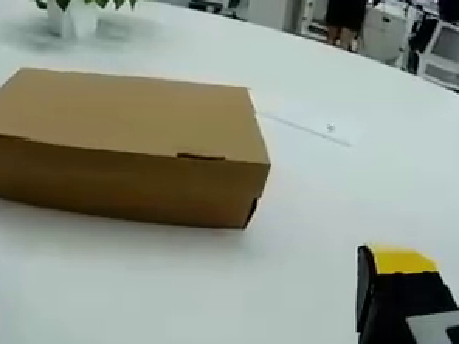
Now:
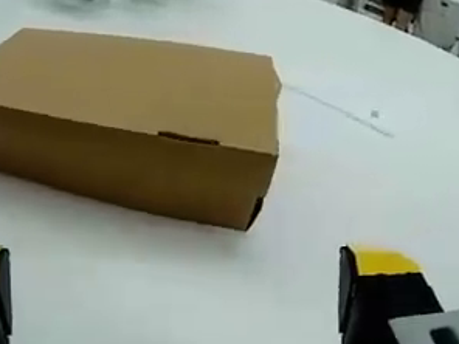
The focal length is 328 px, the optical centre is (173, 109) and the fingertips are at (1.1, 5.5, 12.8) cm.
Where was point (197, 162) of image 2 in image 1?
[205, 175]
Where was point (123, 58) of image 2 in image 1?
[126, 95]
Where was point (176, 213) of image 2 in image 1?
[181, 221]
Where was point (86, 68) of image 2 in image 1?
[97, 106]
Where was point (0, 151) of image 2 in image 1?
[17, 181]
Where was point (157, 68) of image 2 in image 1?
[158, 103]
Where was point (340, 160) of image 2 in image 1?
[308, 168]
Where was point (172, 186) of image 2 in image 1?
[182, 198]
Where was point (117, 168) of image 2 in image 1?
[133, 187]
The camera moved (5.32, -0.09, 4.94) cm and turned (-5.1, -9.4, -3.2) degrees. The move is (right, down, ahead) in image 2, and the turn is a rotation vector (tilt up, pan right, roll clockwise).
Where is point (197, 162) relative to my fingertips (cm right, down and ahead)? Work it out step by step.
In image 1: (205, 175)
Lens distortion: small
Corrected for the turn = (205, 175) rotated by (5.1, 9.4, 3.2) degrees = (257, 150)
Shift in x = 257 − 197 = 60 px
Pixels from centre = 257 − 173 = 84 px
Depth = (focal length × move right − pixels from centre × move ahead) ÷ shift = (328 × 5.32 − 84 × 4.94) ÷ 60 = (1744.96 − 414.96) ÷ 60 = 1330 ÷ 60 = 22.2 cm
Right of the camera = (x − centre x) × depth ÷ focal length = (197 − 173) × 22.2 ÷ 328 = 1.6 cm
Down from the camera = (y − centre y) × depth ÷ focal length = (162 − 109) × 22.2 ÷ 328 = 3.6 cm
Offset = (right, down, depth) − fingertips = (1.6, 3.6, 22.2) − (1.1, 5.5, 12.8) = (0.5, -1.9, 9.4) cm
Is that point where the fingertips would close? no
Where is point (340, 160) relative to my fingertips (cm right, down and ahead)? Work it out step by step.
In image 1: (308, 168)
Lens distortion: too large to triangulate
Depth ≈ 33.0 cm
Right of the camera ≈ 18.7 cm
Down from the camera ≈ 5.7 cm
Offset = (right, down, depth) − fingertips = (18.7, 5.7, 33.0) − (1.1, 5.5, 12.8) = (17.6, 0.2, 20.2) cm
Is that point where the fingertips would close? no
